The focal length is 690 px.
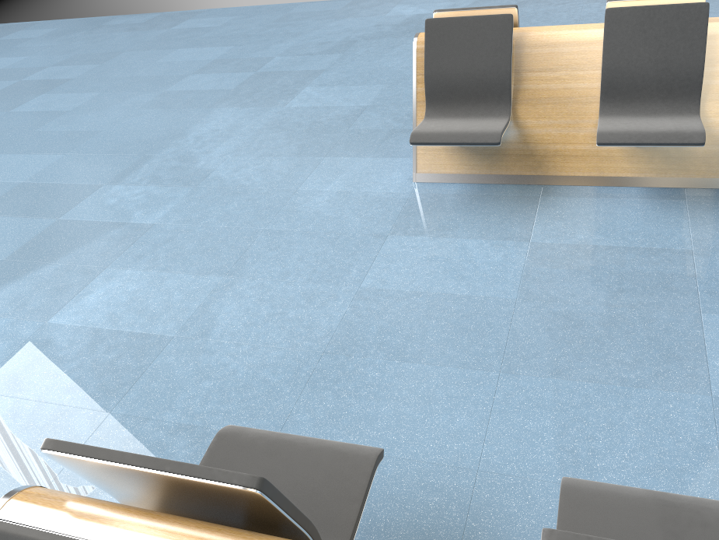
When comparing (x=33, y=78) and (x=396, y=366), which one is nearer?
(x=396, y=366)

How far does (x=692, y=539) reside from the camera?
1538 millimetres

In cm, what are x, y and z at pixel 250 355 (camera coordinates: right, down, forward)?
(-47, 37, 297)

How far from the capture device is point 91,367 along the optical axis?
3.04m

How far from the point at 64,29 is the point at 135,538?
33.7 ft

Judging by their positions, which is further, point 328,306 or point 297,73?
point 297,73

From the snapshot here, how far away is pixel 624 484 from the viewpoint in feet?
7.10

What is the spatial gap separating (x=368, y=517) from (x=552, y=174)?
2409 mm

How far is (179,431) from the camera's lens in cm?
263

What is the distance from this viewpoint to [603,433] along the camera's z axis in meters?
2.35

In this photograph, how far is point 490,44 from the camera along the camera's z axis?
149 inches

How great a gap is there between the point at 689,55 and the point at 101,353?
3211mm

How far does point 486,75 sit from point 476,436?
2.21 meters

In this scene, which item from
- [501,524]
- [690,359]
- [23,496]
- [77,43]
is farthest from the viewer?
[77,43]

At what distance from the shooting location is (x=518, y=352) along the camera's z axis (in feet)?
9.03

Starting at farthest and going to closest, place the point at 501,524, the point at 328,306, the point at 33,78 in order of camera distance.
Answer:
the point at 33,78 → the point at 328,306 → the point at 501,524

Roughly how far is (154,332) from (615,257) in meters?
2.17

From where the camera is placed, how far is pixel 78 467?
1.40 metres

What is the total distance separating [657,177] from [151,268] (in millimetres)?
2773

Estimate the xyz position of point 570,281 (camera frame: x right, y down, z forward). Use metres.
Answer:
(0.95, 0.05, 3.11)

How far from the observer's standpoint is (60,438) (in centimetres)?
269

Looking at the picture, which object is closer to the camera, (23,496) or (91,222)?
(23,496)

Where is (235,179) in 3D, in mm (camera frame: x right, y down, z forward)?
(-826, -602, 4575)
